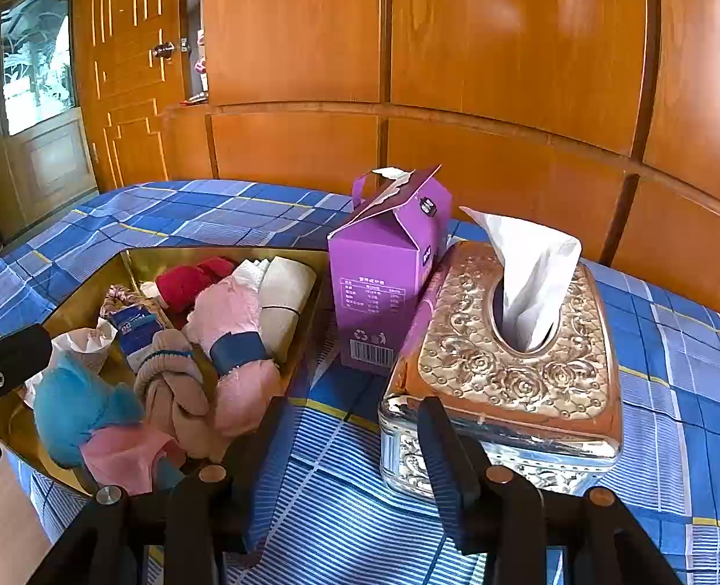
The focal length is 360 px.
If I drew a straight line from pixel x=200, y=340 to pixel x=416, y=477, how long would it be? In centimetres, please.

~18.8 cm.

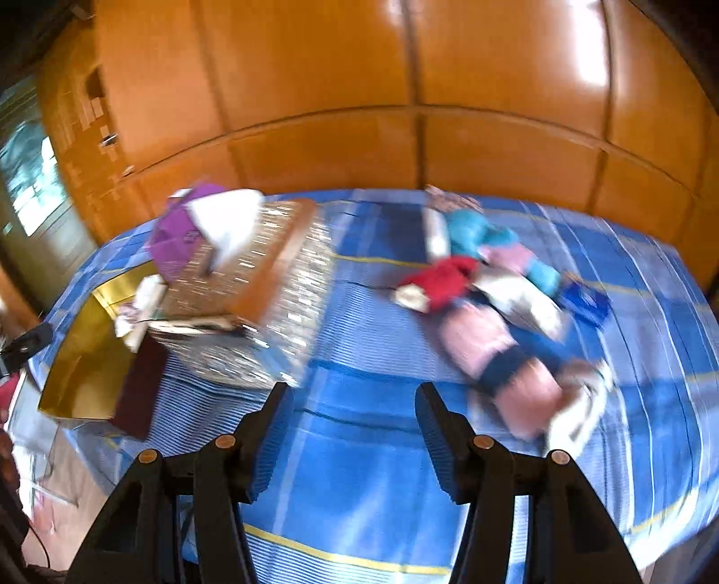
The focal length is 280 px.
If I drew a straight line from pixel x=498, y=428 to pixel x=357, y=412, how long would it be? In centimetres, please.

~11.8 cm.

